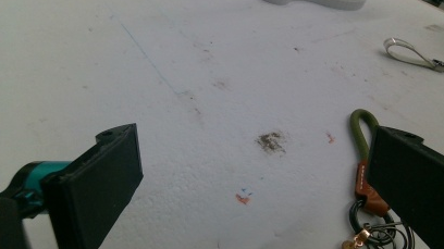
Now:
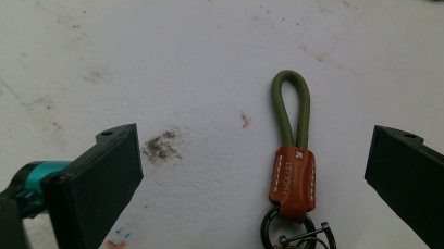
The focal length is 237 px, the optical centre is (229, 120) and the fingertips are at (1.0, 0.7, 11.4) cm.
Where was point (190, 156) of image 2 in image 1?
[292, 152]
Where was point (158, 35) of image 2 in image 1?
[262, 67]
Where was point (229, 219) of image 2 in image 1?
[323, 202]
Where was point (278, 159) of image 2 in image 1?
[360, 168]
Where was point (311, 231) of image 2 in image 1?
[391, 222]
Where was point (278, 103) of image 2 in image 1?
[356, 130]
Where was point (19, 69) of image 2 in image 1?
[171, 70]
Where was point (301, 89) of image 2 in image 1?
[373, 125]
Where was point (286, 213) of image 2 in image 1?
[371, 206]
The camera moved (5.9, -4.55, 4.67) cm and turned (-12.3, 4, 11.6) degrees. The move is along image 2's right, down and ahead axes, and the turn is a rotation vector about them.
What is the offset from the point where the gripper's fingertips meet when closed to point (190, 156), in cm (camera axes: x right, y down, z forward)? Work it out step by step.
In image 1: (292, 152)
Lens distortion: small
Without the rotation = (292, 152) rotated by (12.3, -4, -11.6) degrees = (275, 90)
Disparity in x = 275 - 190 = 85 px
Pixels from centre = 275 - 229 = 46 px
Depth = (focal length × move right - pixels from centre × move ahead) / disparity = (237 × 5.9 - 46 × 4.67) / 85 = (1398.3 - 214.82) / 85 = 1183.48 / 85 = 13.9 cm
Right of the camera = (x - centre x) × depth / focal length = (190 - 229) × 13.9 / 237 = -2.3 cm
Down from the camera = (y - centre y) × depth / focal length = (156 - 120) × 13.9 / 237 = 2.1 cm
From the fingertips = (right, down, depth) - fingertips = (-2.3, 2.1, 13.9) - (1.0, 0.7, 11.4) = (-3.3, 1.4, 2.5) cm
Between the fingers? no
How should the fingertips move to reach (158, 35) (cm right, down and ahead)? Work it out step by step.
In image 1: (262, 67)
Lens distortion: small
Without the rotation = (262, 67) rotated by (12.3, -4, -11.6) degrees = (230, 6)
Disparity in x = 230 - 158 = 72 px
Pixels from centre = 230 - 229 = 1 px
Depth = (focal length × move right - pixels from centre × move ahead) / disparity = (237 × 5.9 - 1 × 4.67) / 72 = (1398.3 - 4.67) / 72 = 1393.63 / 72 = 19.4 cm
Right of the camera ≈ -5.9 cm
Down from the camera ≈ -7.1 cm
From the fingertips = (right, down, depth) - fingertips = (-5.9, -7.1, 19.4) - (1.0, 0.7, 11.4) = (-6.9, -7.8, 8.0) cm
Between the fingers? no
